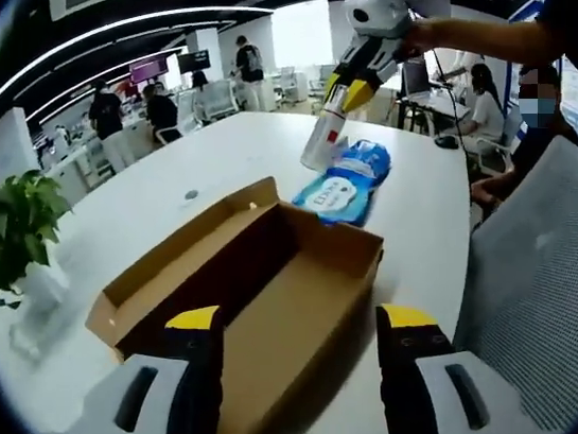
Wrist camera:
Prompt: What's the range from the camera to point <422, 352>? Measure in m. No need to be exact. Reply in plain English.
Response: The distance from the camera to point <422, 352> is 0.06 m.

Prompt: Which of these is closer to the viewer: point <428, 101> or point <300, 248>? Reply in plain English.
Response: Of point <428, 101> and point <300, 248>, the camera is closer to point <300, 248>.

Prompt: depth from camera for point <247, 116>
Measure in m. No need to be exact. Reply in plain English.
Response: Measured from the camera, point <247, 116> is 1.11 m away.

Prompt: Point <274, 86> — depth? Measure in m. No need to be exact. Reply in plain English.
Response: By my estimate, point <274, 86> is 4.04 m from the camera.

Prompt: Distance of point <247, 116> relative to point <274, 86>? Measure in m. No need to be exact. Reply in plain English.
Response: The vector from point <274, 86> to point <247, 116> has a length of 3.62 m.

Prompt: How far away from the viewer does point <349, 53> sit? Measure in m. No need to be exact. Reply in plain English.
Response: From the viewpoint of this photo, point <349, 53> is 0.25 m away.

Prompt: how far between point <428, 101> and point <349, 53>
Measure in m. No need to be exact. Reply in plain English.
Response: The real-world distance between point <428, 101> and point <349, 53> is approximately 0.78 m.

